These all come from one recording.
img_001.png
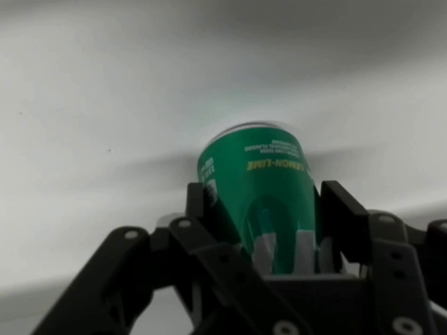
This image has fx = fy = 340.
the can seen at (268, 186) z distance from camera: 143 millimeters.
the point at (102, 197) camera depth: 195 millimeters.
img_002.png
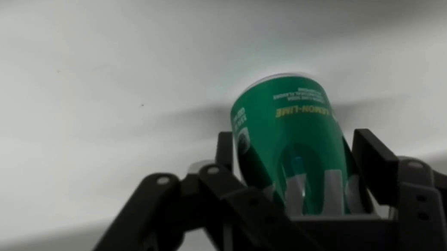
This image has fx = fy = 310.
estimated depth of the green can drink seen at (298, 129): 143 millimeters.
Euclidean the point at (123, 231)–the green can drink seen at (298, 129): 86 millimeters.
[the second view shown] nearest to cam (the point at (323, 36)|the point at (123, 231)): The point at (123, 231).
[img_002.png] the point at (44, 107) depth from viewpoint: 162 millimeters.
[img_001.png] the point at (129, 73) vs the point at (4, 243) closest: The point at (129, 73).
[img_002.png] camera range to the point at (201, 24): 134 millimeters.
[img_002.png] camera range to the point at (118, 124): 179 millimeters.
